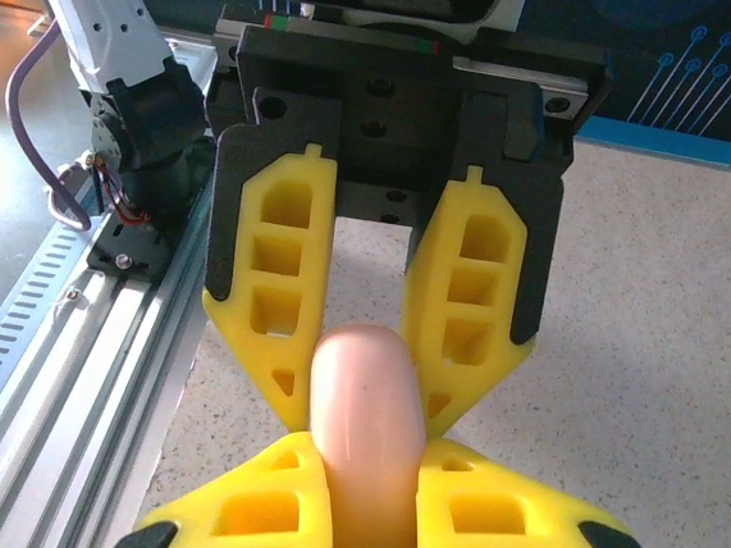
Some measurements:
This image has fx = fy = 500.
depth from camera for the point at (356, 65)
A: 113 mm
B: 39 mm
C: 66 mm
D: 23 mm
A
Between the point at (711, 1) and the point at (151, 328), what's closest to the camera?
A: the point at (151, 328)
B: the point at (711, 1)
A
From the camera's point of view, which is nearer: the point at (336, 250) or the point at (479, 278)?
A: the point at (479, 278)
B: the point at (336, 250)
A
